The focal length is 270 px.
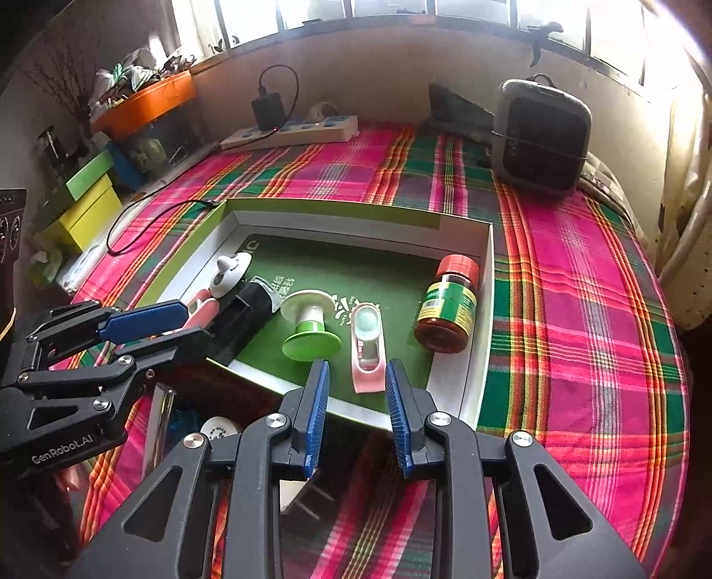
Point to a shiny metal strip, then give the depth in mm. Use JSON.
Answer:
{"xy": [160, 419], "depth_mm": 127}

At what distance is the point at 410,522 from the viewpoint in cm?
10.4

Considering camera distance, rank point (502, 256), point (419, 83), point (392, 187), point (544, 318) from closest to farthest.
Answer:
point (544, 318) → point (502, 256) → point (392, 187) → point (419, 83)

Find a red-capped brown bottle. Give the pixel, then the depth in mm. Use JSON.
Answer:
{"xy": [447, 307], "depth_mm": 141}

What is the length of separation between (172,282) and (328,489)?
201 mm

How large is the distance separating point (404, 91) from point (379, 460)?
0.51 m

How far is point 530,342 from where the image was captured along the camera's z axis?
155 millimetres

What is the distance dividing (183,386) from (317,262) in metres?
0.14

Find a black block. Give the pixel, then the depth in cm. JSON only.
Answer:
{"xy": [243, 319], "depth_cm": 16.6}

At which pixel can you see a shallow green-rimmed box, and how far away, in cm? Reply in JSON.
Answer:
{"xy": [356, 214], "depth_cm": 20.7}

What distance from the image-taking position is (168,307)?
13.8 cm

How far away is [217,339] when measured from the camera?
158 mm

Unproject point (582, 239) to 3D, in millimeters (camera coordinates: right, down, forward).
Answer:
(239, -63, 209)

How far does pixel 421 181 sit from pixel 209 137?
0.57 meters

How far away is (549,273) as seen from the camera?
0.19 metres

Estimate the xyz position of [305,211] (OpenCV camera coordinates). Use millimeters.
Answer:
(-41, -74, 221)

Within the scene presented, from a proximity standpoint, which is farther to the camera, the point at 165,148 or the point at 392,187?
the point at 165,148

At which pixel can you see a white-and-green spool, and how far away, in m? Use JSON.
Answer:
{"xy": [309, 330], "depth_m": 0.150}

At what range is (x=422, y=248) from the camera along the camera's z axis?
0.668ft

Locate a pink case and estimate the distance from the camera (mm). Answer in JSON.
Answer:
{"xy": [367, 352], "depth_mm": 143}

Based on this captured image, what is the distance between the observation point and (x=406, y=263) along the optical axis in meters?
0.20

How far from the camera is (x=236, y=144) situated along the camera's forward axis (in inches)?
16.29

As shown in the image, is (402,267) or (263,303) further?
(402,267)
